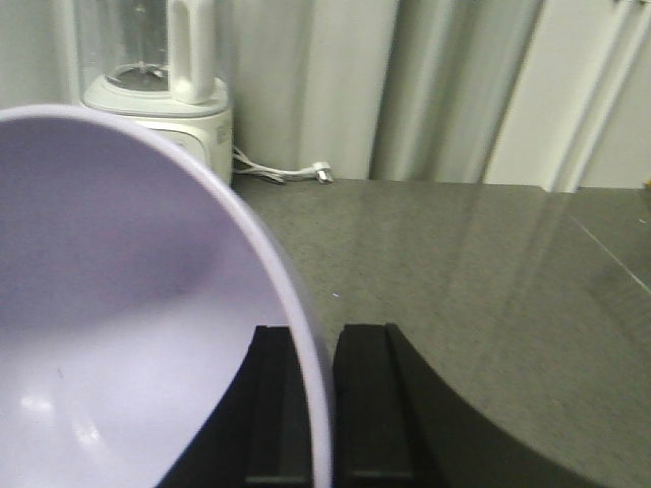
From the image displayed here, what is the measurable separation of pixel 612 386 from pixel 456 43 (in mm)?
579

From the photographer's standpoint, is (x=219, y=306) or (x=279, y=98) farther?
(x=279, y=98)

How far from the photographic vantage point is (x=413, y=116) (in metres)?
0.901

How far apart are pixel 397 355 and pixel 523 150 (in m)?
0.947

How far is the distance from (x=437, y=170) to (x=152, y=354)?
0.888 metres

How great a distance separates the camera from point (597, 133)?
92.9cm

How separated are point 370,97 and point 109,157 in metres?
0.776

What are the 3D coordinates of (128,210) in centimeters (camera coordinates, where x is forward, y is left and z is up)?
(13.6, 5.3, 0.4)

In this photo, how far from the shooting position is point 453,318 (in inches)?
25.11

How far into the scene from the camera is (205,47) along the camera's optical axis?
0.644m

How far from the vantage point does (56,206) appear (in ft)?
0.444

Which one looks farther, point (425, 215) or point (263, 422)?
point (425, 215)

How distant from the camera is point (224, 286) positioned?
0.144 metres

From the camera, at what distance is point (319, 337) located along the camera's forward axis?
0.090m

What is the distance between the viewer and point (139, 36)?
67.0 centimetres

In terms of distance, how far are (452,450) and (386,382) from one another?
24 mm

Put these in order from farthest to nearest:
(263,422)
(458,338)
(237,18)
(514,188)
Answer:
(514,188) → (237,18) → (458,338) → (263,422)

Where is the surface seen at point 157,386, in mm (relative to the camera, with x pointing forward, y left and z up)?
(151, 50, -48)

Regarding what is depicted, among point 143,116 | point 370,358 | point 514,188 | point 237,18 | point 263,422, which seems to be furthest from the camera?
point 514,188

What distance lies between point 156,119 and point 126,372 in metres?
0.561

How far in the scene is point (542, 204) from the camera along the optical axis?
933 millimetres

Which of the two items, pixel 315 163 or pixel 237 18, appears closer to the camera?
pixel 237 18

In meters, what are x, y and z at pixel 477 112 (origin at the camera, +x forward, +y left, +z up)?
(0.924, -0.273, 0.208)
